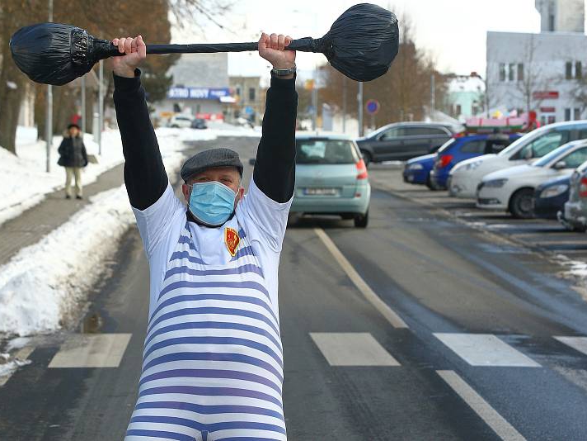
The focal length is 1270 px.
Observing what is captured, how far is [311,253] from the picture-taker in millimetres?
18187

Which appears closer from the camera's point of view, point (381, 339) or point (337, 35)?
point (337, 35)

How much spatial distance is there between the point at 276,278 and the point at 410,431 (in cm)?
370

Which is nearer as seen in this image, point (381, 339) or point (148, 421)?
point (148, 421)

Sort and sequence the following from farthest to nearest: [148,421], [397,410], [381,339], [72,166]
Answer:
[72,166] > [381,339] > [397,410] > [148,421]

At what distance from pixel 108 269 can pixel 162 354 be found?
1264cm

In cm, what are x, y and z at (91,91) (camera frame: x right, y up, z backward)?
(-1014, 649, -6398)

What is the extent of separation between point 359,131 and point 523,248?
189 feet

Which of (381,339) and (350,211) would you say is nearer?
(381,339)

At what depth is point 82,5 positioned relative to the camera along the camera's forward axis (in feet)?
89.5

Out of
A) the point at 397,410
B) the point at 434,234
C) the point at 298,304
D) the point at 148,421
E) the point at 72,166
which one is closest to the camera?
the point at 148,421

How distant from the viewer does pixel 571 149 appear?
2440 centimetres

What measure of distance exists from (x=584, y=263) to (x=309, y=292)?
5.26 m

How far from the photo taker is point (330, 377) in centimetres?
909

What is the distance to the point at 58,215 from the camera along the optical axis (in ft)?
77.7

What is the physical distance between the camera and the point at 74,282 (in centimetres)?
1399

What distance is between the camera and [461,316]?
12.4 meters

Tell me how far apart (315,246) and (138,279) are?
447 cm

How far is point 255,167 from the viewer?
3985 millimetres

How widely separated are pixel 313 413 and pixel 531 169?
18.1 m

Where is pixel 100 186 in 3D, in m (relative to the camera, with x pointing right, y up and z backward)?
(-5.08, 0.90, -33.55)

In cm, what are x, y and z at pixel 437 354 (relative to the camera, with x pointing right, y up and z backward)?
(115, -107, -1017)

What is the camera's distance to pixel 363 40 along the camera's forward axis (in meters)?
3.76
